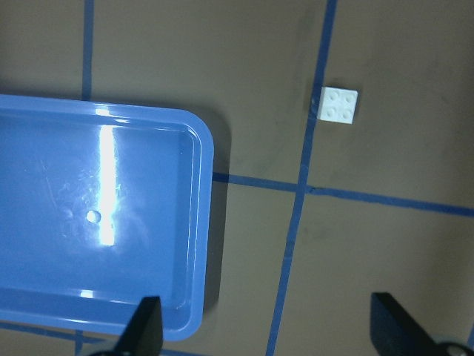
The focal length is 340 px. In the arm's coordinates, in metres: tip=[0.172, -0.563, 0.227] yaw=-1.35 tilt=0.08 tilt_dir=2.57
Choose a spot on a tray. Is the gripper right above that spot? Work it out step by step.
Tray: pixel (106, 182)
Where the gripper would land: (260, 194)
Offset right in the image ≈ -0.177 m
Offset up in the image ≈ 0.018 m
Image right, in the arm's axes = (cos(yaw), sin(yaw)) = (cos(-1.35), sin(-1.35)) = (0.219, -0.976)
Image up, in the arm's axes = (-sin(yaw), cos(yaw)) = (0.976, 0.219)
Move = offset right × image right + offset up × image up = -0.177 × (0.219, -0.976) + 0.018 × (0.976, 0.219) = (-0.021, 0.177) m
Goal = tip + move = (0.172, -0.563) + (-0.021, 0.177) = (0.151, -0.386) m
Distance to move = √((-0.021)² + 0.177²) = 0.178 m
Lined up (within 0.02 m)? 0.178 ≥ 0.02, so no
